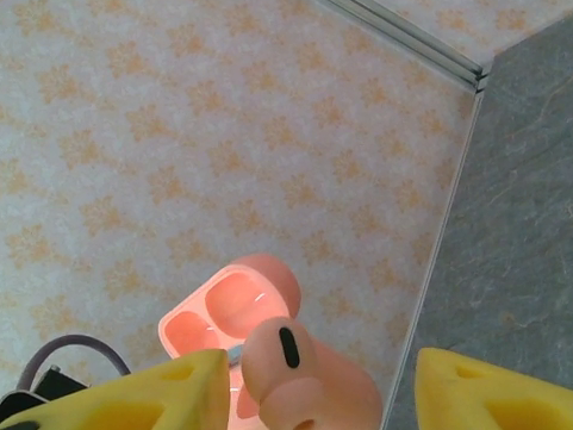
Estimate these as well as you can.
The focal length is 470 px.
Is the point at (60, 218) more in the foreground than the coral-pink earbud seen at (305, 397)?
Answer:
nope
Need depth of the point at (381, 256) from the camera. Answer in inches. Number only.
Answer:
30.4
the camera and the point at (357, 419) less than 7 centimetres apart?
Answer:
nope
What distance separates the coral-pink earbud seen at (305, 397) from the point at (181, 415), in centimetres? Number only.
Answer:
3.2
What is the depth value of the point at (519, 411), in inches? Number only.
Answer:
2.7
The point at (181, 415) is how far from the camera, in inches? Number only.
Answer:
2.7
